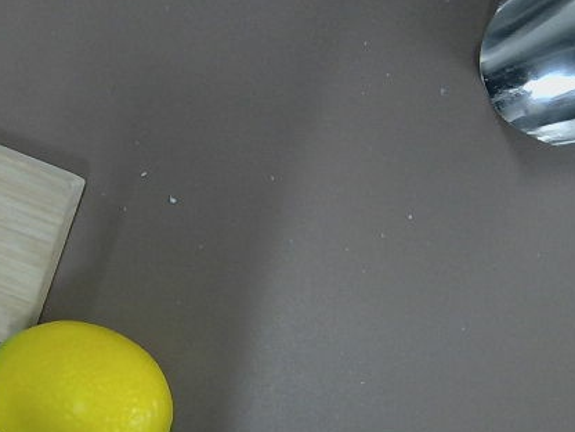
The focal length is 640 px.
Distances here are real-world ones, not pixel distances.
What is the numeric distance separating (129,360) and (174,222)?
0.069 meters

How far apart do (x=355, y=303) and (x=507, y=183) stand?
95 millimetres

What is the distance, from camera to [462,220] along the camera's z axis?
312 millimetres

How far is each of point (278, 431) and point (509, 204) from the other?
162 millimetres

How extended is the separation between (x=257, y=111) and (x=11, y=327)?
0.161 metres

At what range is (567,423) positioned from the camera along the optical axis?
12.67 inches

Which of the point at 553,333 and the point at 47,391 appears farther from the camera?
the point at 553,333

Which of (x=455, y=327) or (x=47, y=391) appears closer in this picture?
(x=47, y=391)

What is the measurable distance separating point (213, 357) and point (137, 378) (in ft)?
0.158

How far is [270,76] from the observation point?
31.0 centimetres

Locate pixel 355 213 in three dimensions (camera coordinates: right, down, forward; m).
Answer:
(0.034, -0.001, 0.316)

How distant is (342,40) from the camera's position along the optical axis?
30.5 centimetres

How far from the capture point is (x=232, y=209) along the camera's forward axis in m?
0.320

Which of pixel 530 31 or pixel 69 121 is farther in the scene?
pixel 69 121

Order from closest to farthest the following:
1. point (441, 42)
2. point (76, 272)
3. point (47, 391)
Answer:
point (47, 391)
point (441, 42)
point (76, 272)

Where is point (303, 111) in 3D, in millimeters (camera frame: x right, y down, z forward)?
(8, -51, 311)

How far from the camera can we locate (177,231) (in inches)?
12.73

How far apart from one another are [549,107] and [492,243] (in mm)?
70

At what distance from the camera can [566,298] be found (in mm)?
314

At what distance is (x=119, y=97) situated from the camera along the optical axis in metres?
0.317

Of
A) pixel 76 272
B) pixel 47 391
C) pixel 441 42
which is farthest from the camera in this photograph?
pixel 76 272

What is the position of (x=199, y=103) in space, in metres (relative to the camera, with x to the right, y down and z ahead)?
(-0.043, -0.056, 0.314)

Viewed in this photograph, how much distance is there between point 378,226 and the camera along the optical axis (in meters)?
0.316
